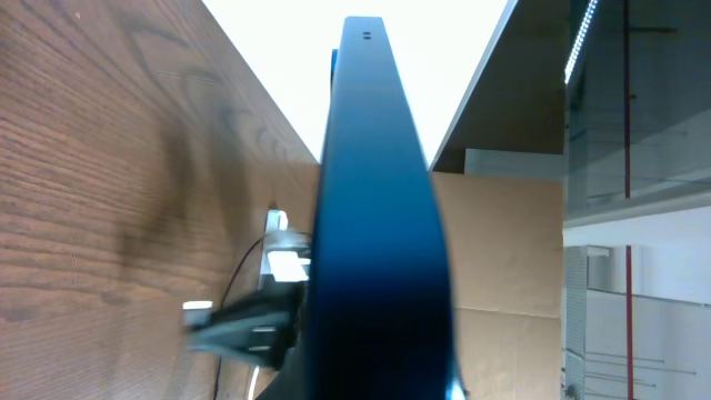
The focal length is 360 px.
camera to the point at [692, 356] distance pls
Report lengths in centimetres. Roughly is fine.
Close to 282 centimetres.
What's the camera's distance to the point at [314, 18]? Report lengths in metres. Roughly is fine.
Somewhere near 0.45 metres.
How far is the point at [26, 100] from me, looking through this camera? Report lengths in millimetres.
Roughly 240 millimetres from the viewpoint.
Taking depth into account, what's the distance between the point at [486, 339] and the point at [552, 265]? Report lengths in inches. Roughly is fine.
It's about 12 inches.
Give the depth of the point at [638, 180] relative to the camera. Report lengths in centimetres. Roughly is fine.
Looks like 283 centimetres.
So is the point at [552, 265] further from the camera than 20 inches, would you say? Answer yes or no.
yes
